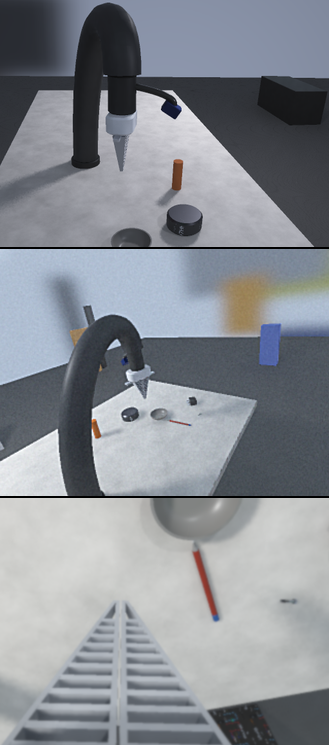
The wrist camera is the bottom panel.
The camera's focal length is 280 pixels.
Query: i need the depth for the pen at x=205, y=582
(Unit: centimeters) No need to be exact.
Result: About 33 centimeters
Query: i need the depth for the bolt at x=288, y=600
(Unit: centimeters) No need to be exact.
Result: About 37 centimeters
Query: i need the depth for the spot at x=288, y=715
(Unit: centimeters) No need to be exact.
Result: About 167 centimeters
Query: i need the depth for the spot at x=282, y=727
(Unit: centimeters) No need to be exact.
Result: About 173 centimeters
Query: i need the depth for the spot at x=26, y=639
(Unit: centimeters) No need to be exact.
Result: About 35 centimeters
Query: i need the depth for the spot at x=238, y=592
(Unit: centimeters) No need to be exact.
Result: About 36 centimeters
